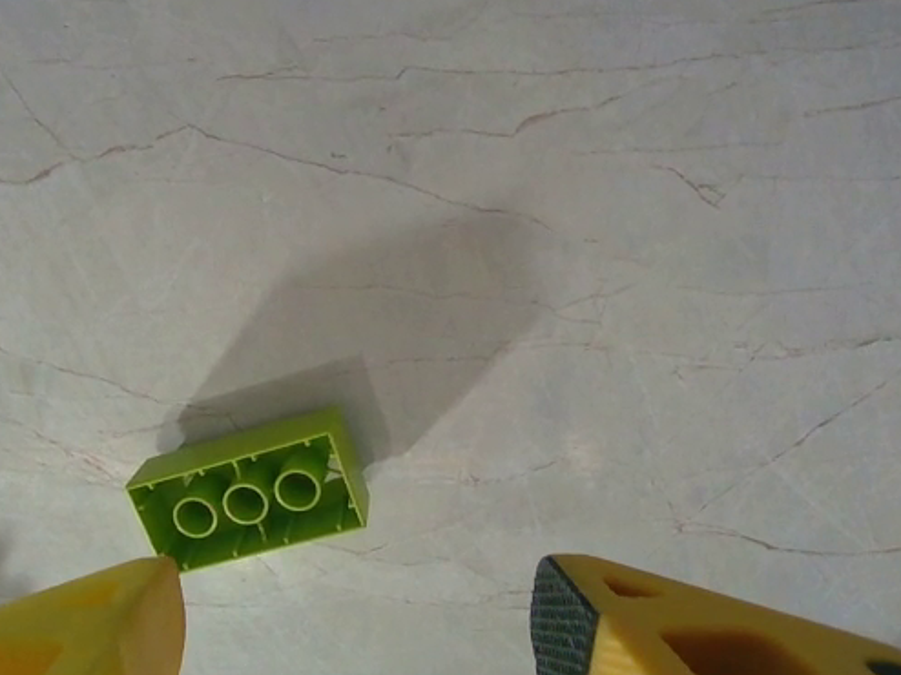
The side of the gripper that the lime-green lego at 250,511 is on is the left.
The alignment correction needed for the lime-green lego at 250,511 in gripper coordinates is 3.0 cm to the left and 6.9 cm down.
